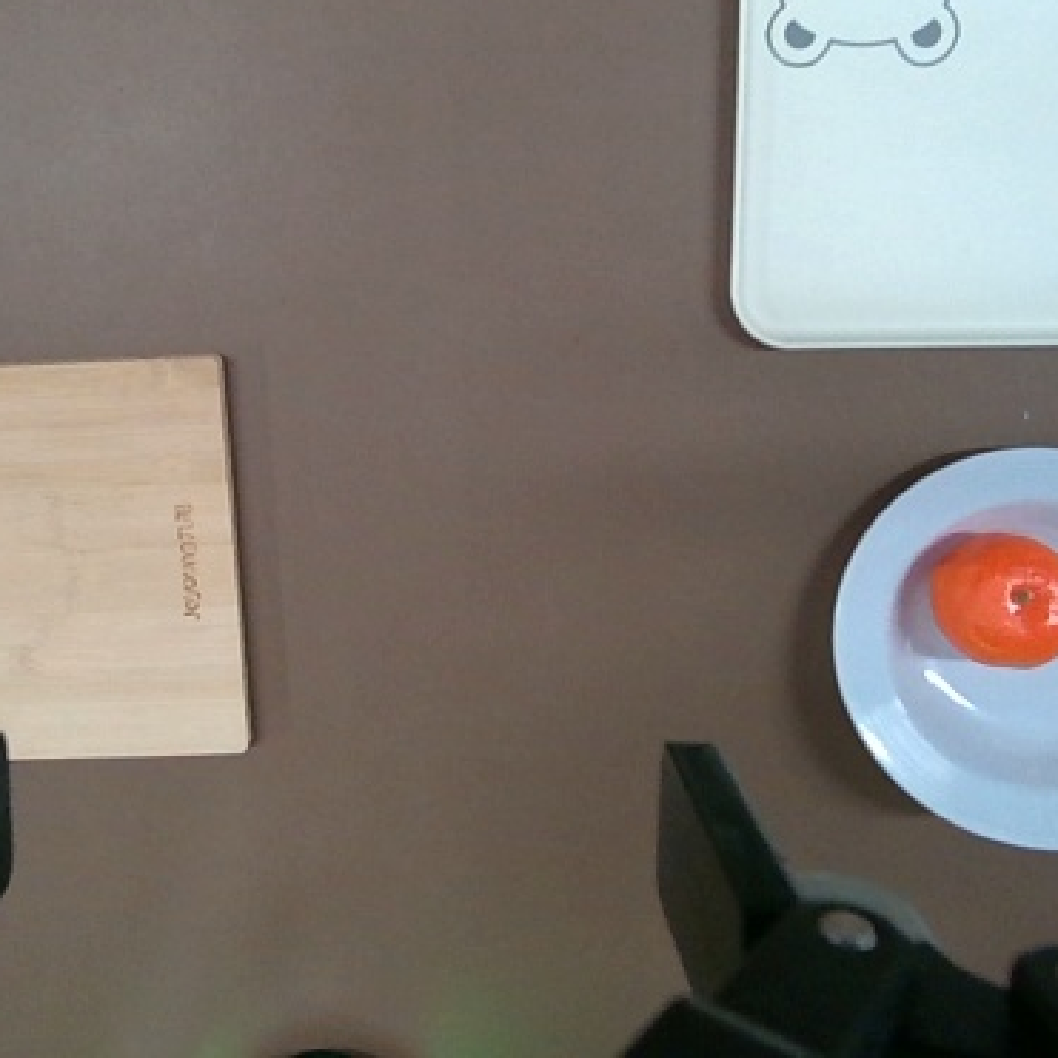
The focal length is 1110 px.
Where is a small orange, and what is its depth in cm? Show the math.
Pixel: (1002, 588)
Edge pixels: (1006, 534), (1006, 665)
Apparent span = 665 − 534 = 131 px
Actual span ≈ 7.3 cm
Depth = focal length × actual span ÷ apparent span = 1110 × 7.3 ÷ 131 = 61.9 cm
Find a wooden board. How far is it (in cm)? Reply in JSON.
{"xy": [12, 543], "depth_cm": 64.0}
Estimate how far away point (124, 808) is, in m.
0.679
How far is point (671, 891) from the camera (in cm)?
14.1
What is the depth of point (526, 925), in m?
0.688
